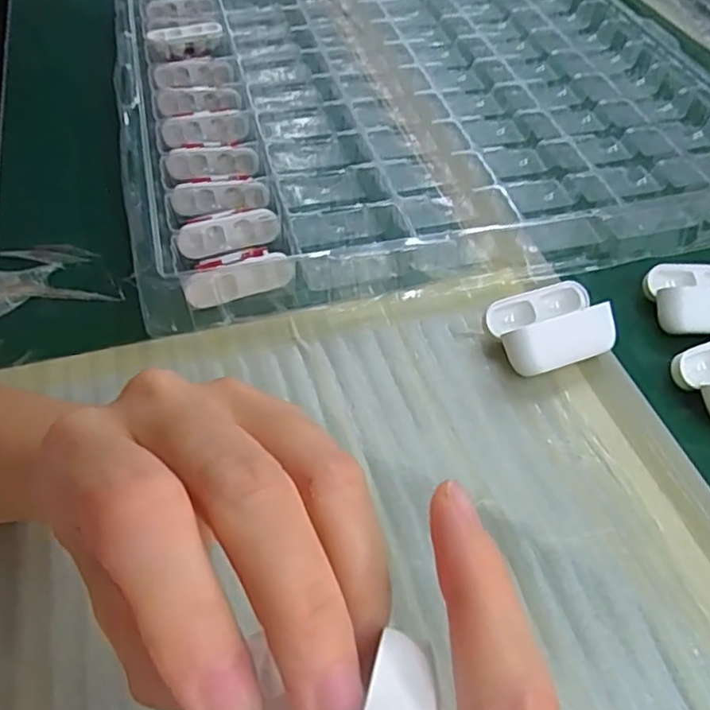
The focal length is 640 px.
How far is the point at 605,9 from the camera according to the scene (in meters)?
0.635

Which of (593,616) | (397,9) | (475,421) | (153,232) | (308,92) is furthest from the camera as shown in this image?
(397,9)

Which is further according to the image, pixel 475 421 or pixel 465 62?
pixel 465 62

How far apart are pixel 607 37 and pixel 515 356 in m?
0.437

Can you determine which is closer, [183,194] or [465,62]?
[183,194]

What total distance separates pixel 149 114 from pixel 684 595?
44.8cm

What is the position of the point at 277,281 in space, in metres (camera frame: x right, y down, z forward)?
(-0.045, -0.043, 0.390)

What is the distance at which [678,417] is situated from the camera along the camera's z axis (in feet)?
1.183

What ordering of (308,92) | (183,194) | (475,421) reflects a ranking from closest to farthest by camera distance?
(475,421)
(183,194)
(308,92)

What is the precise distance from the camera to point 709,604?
261 millimetres

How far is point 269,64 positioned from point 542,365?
0.405 meters

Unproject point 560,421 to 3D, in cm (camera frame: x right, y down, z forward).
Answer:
(10.9, 3.6, 33.1)

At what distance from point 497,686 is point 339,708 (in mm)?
26

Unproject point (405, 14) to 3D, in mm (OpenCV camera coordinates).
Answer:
(52, -332, 653)

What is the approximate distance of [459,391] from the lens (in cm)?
34.6

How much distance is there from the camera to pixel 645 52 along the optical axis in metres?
0.579

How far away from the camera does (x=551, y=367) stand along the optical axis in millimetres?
343

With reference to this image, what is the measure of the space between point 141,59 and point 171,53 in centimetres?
4.4

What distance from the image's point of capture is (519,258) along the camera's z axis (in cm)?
41.2

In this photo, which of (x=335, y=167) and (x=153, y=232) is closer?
(x=153, y=232)

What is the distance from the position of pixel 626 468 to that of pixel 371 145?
0.307 m

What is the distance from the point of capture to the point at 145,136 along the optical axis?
0.451 metres

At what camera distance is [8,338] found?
377 mm
